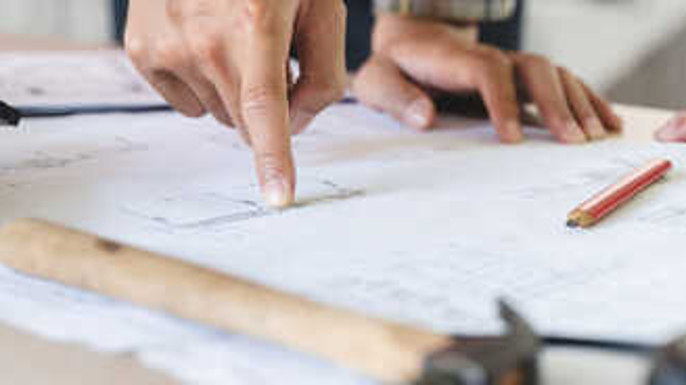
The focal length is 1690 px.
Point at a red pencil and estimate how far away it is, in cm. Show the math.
Pixel: (618, 193)
Edges: (567, 224), (670, 162)
Apparent size = √((670 - 567)² + (224 - 162)²) = 120 px
Real size ≈ 7.1 cm
Distance from the camera = focal length · real size / apparent size = 1690 · 7.1 / 120 = 100.0 cm
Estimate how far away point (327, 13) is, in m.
1.145
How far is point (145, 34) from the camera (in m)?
1.160
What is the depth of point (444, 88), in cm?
145.0
